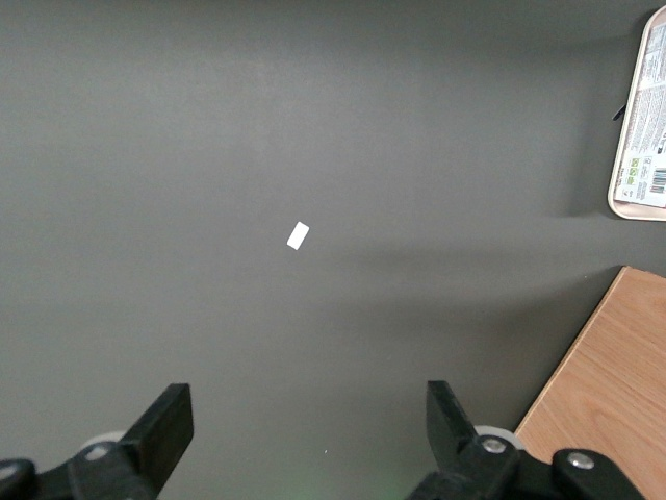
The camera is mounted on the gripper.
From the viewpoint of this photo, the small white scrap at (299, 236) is 56 centimetres away.
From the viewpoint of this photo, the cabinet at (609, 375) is 53 centimetres away.
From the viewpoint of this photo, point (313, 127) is 53 centimetres away.
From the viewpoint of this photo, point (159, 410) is 12 centimetres away.
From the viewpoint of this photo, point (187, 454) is 67 centimetres away.
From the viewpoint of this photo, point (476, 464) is 9 centimetres away.
